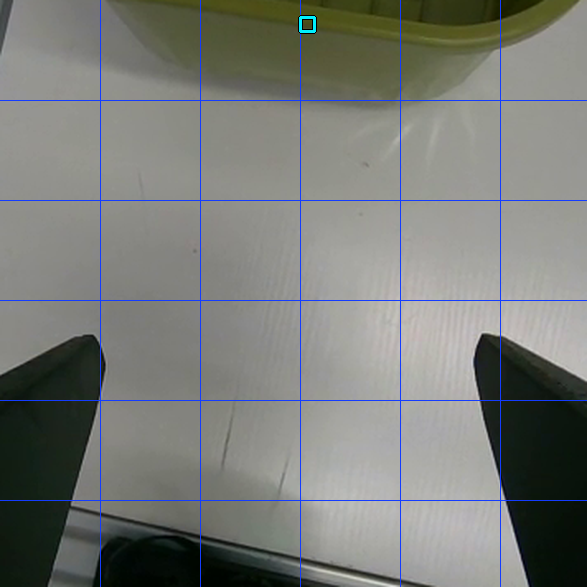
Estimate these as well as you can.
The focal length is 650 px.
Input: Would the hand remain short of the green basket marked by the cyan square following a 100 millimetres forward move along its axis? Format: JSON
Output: {"value": true}
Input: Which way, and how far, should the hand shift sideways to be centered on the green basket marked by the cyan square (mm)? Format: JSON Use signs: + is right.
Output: {"right_mm": 7}
